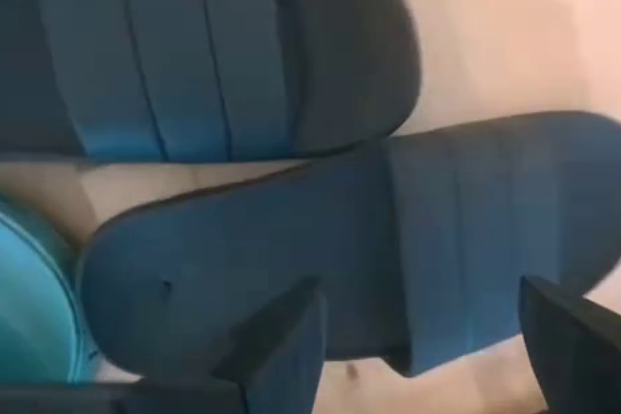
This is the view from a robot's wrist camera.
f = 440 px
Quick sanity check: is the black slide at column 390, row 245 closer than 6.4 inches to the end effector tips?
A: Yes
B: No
A
